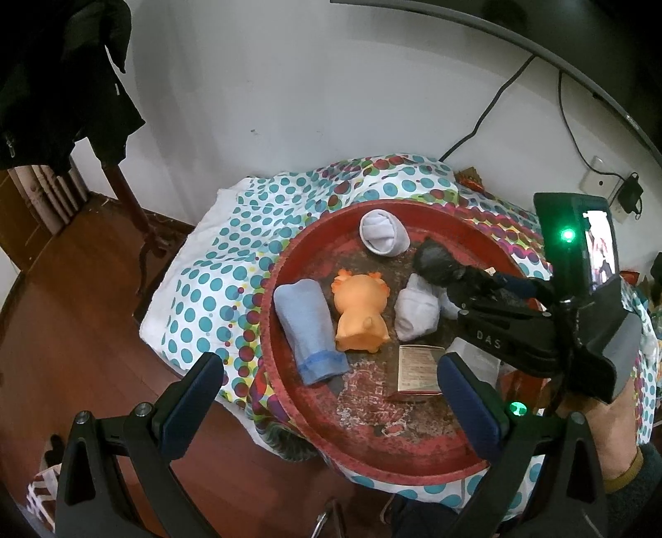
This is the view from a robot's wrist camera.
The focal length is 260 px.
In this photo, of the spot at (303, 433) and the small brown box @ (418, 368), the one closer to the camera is the spot at (303, 433).
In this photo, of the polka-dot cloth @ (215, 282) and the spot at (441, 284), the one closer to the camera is the spot at (441, 284).
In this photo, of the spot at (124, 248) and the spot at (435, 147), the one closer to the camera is the spot at (435, 147).
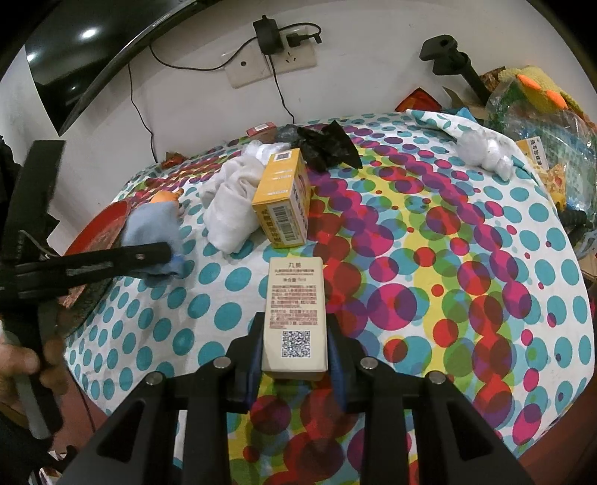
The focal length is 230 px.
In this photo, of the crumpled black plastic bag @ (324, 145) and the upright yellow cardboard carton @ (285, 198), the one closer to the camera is the upright yellow cardboard carton.
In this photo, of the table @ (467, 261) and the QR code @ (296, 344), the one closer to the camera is the QR code.
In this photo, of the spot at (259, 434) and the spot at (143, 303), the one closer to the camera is the spot at (259, 434).
